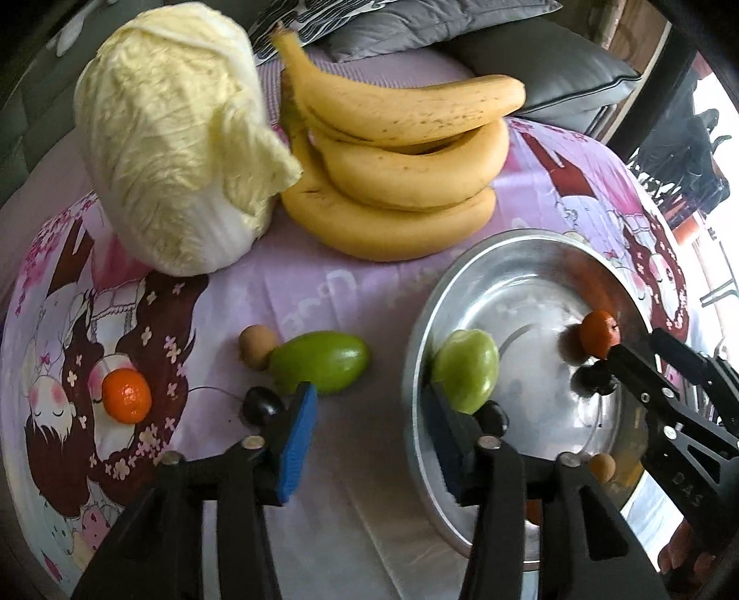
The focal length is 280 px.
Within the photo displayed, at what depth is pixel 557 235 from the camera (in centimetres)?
17.3

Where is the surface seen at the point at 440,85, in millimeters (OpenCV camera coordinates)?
(45, -145, 129)

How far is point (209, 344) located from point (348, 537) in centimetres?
15.3

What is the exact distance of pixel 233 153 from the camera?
0.092 m

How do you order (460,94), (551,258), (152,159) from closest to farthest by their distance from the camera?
(152,159), (460,94), (551,258)

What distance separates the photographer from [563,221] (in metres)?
0.223

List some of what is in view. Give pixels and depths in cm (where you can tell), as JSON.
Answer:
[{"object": "tangerine", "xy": [126, 395]}, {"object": "steel bowl", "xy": [531, 258], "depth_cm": 18.3}, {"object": "green fruit", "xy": [467, 369], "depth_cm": 13.9}, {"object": "brown fruit", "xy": [258, 344], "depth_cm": 15.4}, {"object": "green mango", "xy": [321, 366], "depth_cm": 14.5}, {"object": "napa cabbage", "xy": [175, 139], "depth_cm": 7.7}]

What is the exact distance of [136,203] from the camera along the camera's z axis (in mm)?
93

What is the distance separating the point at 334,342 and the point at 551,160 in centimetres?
33.9

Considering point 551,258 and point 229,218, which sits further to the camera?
point 551,258

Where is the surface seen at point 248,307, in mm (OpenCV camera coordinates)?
(-80, -7, 178)

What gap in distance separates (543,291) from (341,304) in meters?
0.157

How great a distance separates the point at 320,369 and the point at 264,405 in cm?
3.9

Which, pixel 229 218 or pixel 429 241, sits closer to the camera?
pixel 229 218

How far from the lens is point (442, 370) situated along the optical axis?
0.471 feet

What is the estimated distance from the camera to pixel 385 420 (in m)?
0.160

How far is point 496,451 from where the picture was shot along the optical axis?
0.234 feet

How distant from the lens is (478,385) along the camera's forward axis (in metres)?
0.138
